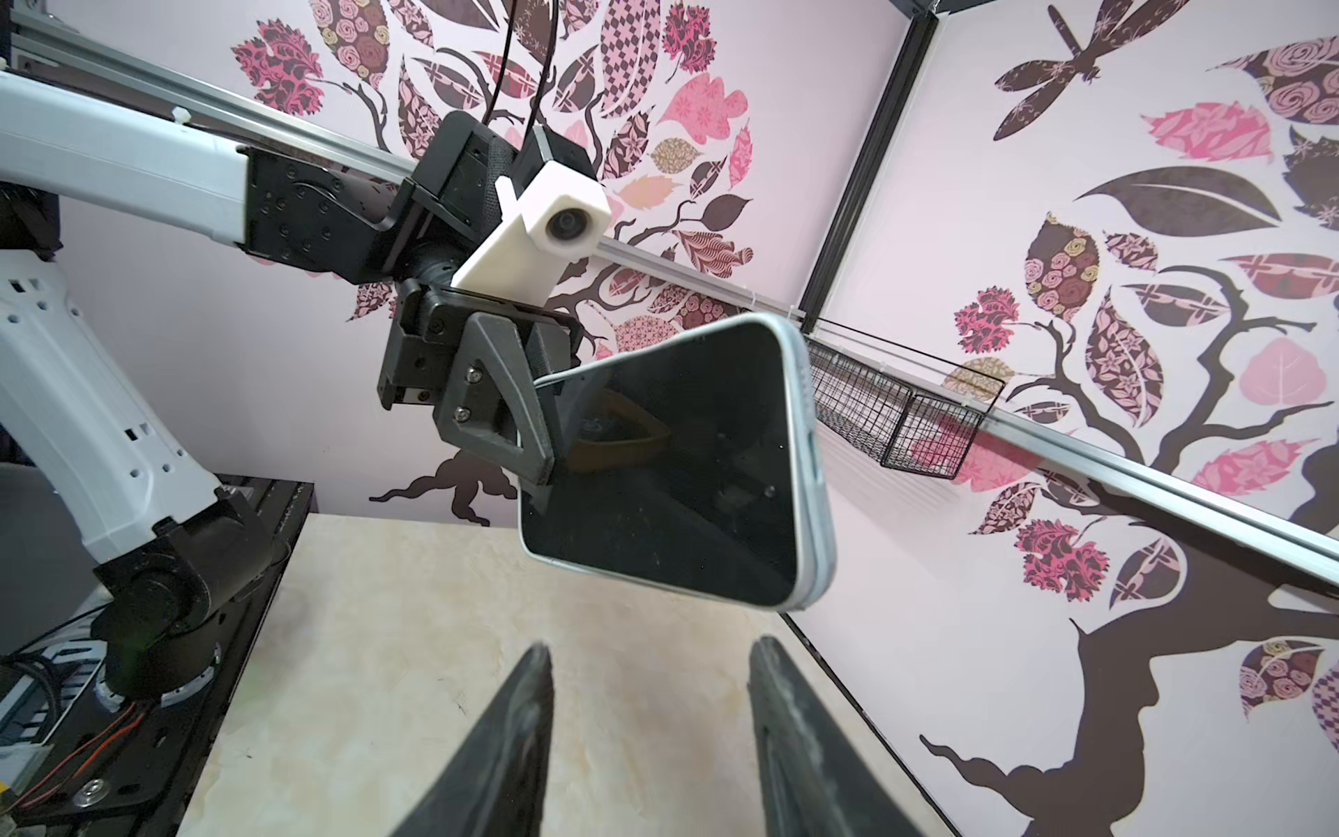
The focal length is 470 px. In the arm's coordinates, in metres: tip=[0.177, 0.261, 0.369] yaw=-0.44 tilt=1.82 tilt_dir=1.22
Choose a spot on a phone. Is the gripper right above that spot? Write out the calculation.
Phone: pixel (681, 501)
Spot straight below the gripper: below the picture
Error right in the picture ≈ 0.003 m
Error up in the picture ≈ 0.051 m
Picture right, in the arm's axes = (cos(yaw), sin(yaw)) = (cos(-0.44), sin(-0.44)) = (0.905, -0.426)
Picture up, in the arm's axes = (-sin(yaw), cos(yaw)) = (0.426, 0.905)
Move = error right × picture right + error up × picture up = 0.003 × (0.905, -0.426) + 0.051 × (0.426, 0.905) = (0.024, 0.045) m
Target = tip + move = (0.177, 0.261) + (0.024, 0.045) = (0.201, 0.306) m
Distance to move = √(0.024² + 0.045²) = 0.051 m
Lined up (within 0.02 m)? 0.051 ≥ 0.02, so no
